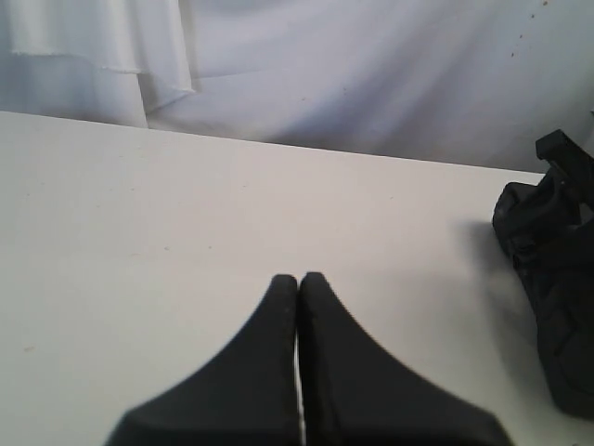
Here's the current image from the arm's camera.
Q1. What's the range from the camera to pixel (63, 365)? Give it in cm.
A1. About 33.2 centimeters.

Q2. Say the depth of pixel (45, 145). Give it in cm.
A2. About 64.1 centimeters.

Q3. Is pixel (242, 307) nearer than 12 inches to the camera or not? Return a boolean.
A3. False

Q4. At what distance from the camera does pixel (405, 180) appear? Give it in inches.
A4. About 24.9 inches.

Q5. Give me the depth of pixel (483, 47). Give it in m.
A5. About 0.799 meters.

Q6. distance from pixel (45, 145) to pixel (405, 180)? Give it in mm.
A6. About 502 millimeters.

